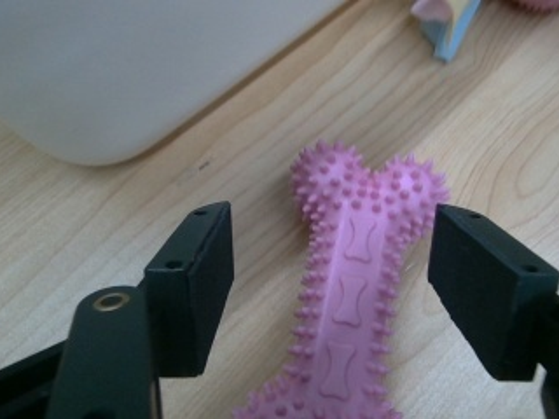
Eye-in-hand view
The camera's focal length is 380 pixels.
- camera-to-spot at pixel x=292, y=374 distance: 3.6 in
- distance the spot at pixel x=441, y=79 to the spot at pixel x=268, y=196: 4.0 in
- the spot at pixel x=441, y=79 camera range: 7.1 in
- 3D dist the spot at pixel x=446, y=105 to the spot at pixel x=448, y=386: 4.8 in
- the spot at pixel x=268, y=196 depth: 6.4 in
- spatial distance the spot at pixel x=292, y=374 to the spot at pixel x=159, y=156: 4.6 in
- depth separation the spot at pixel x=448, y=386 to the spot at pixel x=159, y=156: 1.5 in
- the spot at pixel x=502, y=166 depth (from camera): 6.4 in
